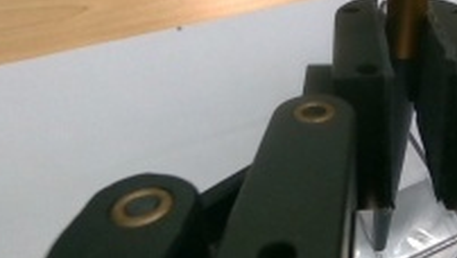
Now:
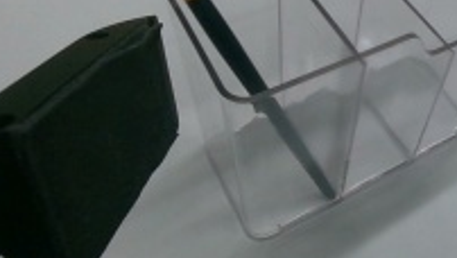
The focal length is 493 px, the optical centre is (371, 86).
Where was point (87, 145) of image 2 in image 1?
on the gripper
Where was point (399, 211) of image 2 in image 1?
out of view
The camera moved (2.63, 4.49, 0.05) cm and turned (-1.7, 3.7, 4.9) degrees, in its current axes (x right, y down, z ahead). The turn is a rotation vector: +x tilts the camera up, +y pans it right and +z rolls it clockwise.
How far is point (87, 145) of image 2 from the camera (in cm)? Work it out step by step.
Match in image 1: it moves with the camera, so can't triangulate
Depth by eye ≈ 6.7 cm
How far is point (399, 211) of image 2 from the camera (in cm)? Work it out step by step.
Match in image 1: out of view, so can't triangulate
Depth by eye ≈ 22.6 cm
